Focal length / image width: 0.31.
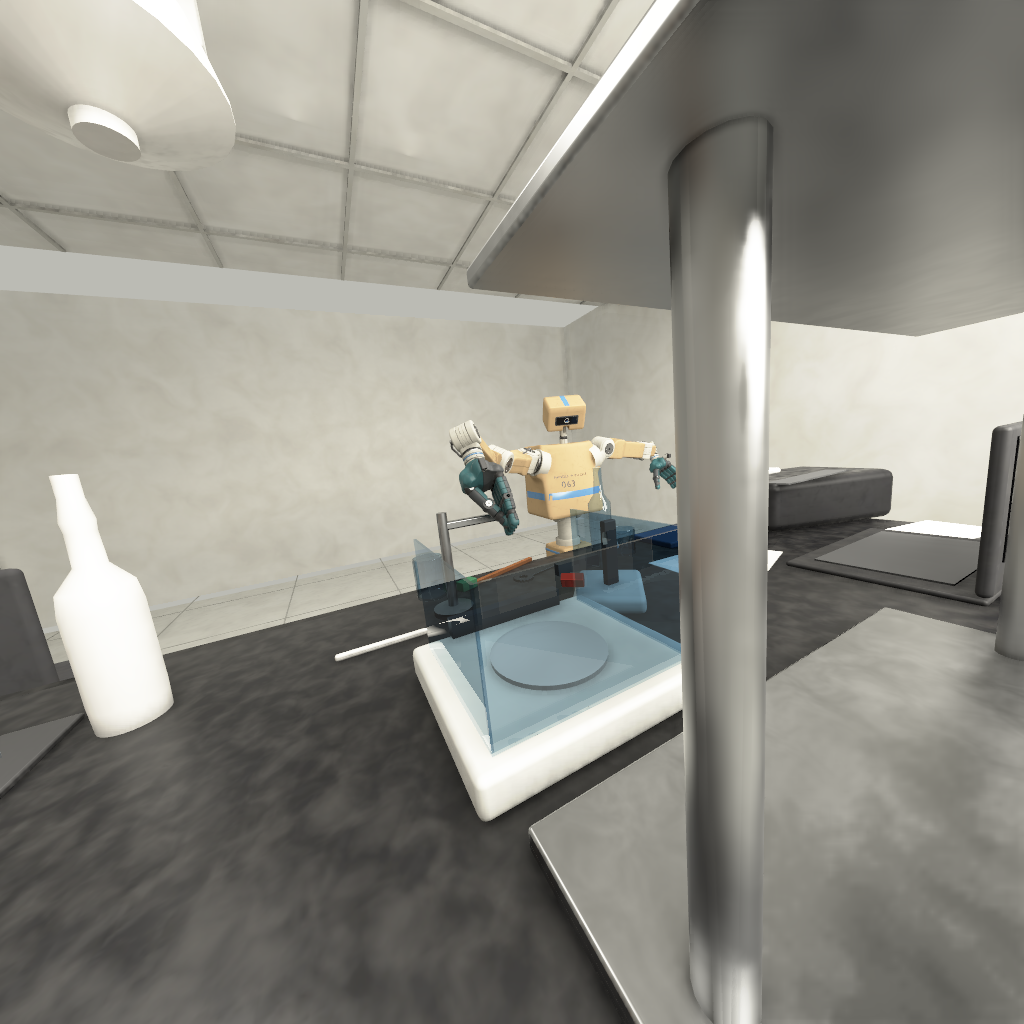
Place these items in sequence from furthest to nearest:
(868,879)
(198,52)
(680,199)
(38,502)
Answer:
(38,502) → (198,52) → (868,879) → (680,199)

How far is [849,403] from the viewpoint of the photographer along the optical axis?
2957 mm

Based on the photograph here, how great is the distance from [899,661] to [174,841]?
3.442 feet

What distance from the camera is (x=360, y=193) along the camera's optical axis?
258.6cm

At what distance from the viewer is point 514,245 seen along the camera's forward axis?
231 mm

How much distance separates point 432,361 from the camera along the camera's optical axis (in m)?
5.127

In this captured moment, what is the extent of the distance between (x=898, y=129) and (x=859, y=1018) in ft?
1.707

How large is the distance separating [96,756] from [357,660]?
40.6 centimetres

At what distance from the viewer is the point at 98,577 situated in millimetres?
629

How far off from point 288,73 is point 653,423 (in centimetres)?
426.9

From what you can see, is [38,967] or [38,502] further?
[38,502]

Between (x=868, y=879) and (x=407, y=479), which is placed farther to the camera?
(x=407, y=479)

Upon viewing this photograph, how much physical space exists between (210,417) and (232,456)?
46.4 cm

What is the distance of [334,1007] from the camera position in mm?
291

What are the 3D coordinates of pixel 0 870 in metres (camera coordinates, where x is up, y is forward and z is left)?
(-0.421, 0.427, 0.601)

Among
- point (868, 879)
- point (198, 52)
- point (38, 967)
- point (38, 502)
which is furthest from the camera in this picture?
point (38, 502)

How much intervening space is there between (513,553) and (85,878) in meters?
4.244

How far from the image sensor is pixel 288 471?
14.713ft

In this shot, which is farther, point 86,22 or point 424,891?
point 86,22

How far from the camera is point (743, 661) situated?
0.194 m

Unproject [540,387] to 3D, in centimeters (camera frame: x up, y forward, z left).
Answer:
(203.1, 593.9, -46.5)

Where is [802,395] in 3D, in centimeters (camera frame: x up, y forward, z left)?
(103.4, 323.2, -257.9)

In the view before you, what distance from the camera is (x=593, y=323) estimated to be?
539.3 cm
